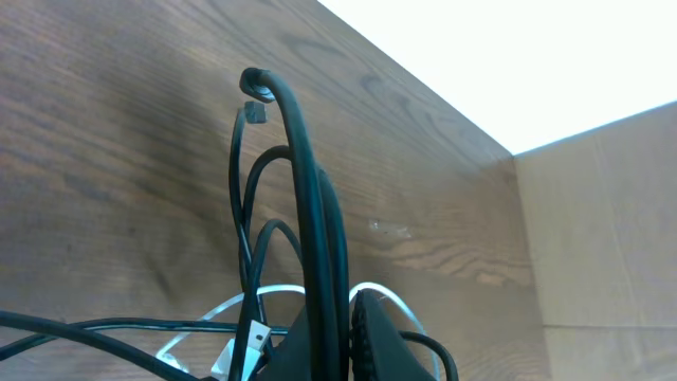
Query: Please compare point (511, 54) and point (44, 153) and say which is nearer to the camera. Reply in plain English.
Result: Point (44, 153), I think.
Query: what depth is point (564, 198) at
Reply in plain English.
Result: It's 0.789m away.
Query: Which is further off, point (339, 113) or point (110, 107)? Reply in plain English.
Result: Point (339, 113) is further.
